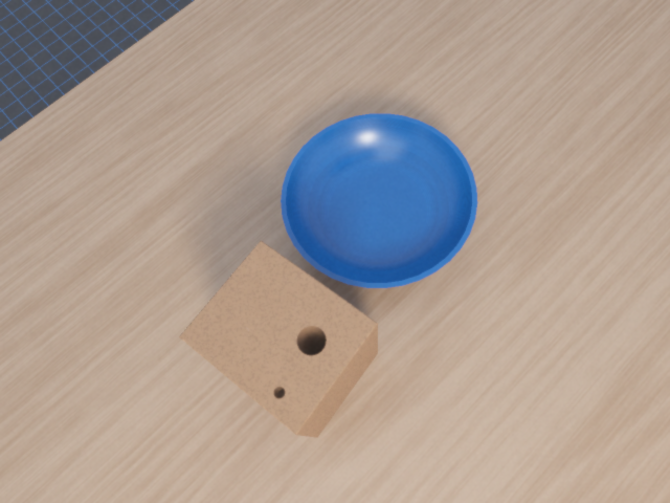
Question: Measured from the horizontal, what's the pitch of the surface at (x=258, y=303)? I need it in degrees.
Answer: 0

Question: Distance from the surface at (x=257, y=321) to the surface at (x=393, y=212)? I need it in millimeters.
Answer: 129

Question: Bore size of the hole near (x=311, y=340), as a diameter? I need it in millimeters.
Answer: 13

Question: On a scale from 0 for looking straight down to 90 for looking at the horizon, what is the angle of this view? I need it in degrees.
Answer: 22

